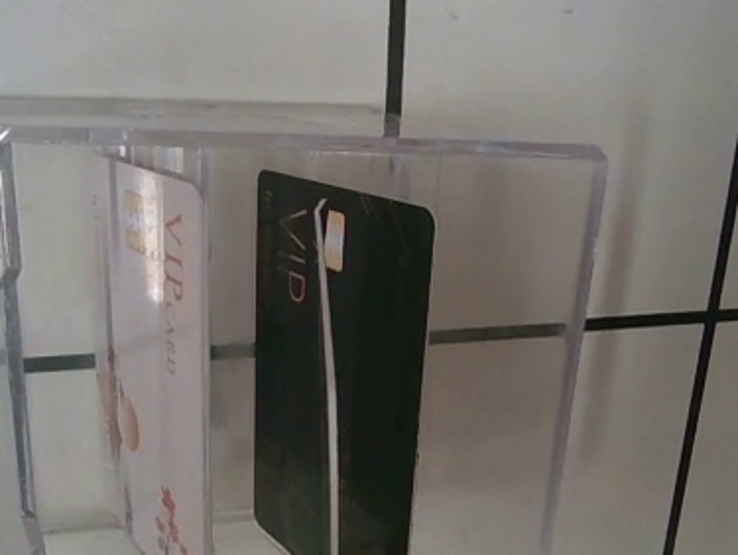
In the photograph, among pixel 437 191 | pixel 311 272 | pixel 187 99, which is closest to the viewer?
pixel 311 272

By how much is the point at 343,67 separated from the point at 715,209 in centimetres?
11.3

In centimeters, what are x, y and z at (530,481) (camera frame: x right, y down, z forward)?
(4.7, 6.0, 22.9)

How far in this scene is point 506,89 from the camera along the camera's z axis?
7.67 inches

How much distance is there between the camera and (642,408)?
234 millimetres

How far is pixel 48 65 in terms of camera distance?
0.535 feet

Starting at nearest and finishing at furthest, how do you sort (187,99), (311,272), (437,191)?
1. (311,272)
2. (187,99)
3. (437,191)

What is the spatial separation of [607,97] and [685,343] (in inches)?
3.07

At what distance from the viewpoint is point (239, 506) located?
19.9 centimetres

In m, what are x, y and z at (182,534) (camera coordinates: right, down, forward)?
(-0.037, 0.051, 0.150)

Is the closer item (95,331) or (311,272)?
(311,272)

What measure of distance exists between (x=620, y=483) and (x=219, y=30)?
174 mm

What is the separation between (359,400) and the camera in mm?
142

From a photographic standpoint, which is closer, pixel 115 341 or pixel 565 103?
pixel 115 341

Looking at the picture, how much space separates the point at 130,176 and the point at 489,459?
0.13m

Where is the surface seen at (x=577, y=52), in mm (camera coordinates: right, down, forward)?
(51, -55, 198)

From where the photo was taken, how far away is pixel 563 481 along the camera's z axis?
0.766ft

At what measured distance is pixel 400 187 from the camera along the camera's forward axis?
0.631 feet

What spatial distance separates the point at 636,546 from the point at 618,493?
2.3cm

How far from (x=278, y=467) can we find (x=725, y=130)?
0.487ft

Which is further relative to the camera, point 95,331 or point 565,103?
point 565,103

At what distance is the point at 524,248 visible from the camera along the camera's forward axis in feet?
0.68

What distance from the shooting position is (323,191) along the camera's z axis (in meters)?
0.14
